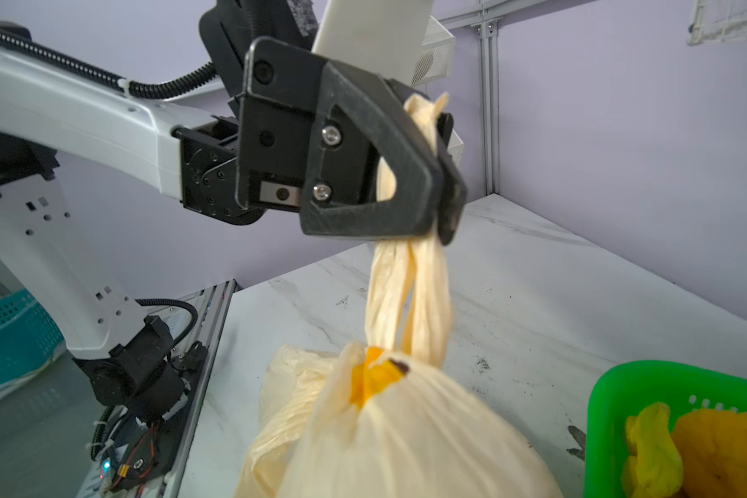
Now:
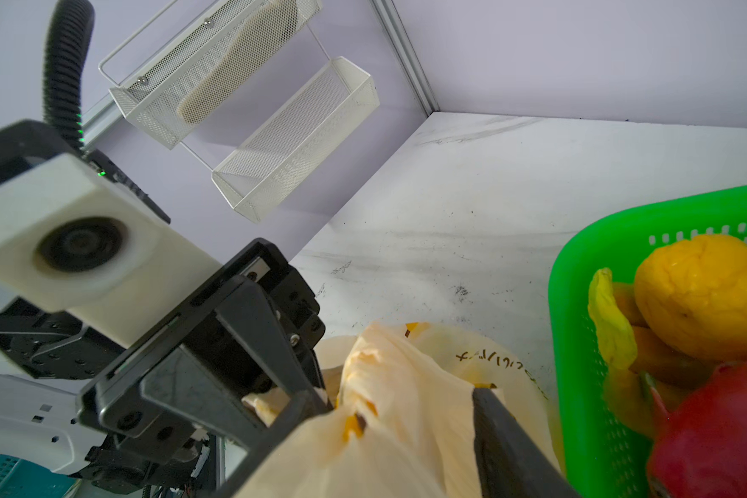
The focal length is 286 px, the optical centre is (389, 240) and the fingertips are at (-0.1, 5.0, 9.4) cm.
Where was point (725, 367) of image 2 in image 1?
out of view
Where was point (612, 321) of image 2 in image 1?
[666, 450]
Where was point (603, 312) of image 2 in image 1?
[659, 439]
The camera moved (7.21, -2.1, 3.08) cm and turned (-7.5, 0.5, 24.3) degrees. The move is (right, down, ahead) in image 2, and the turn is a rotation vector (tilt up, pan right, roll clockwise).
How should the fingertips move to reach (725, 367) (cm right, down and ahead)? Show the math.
Same point in image 1: out of view, so can't triangulate
Estimated depth: about 14.5 cm
Right of the camera: about 17.1 cm
Down from the camera: about 6.1 cm
From the fingertips = (right, down, depth) - fingertips = (17.1, 6.1, 14.5) - (-0.1, 5.0, 9.4) = (17.2, 1.1, 5.1) cm
Between the fingers? no
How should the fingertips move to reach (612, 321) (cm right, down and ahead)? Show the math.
Same point in image 1: (666, 450)
Lens distortion: small
Without the rotation = (666, 450) rotated by (7.5, -0.5, -24.3) degrees = (697, 278)
Shift in x = 697 - 612 = 85 px
Pixels from centre = 697 - 389 = 308 px
Depth = (focal length * move right - pixels from centre * move ahead) / shift = (286 * 7.21 - 308 * 3.08) / 85 = (2062.06 - 948.64) / 85 = 1113.42 / 85 = 13.1 cm
Right of the camera: about 10.3 cm
Down from the camera: about 3.5 cm
From the fingertips = (right, down, depth) - fingertips = (10.3, 3.5, 13.1) - (-0.1, 5.0, 9.4) = (10.4, -1.5, 3.7) cm
Between the fingers? no
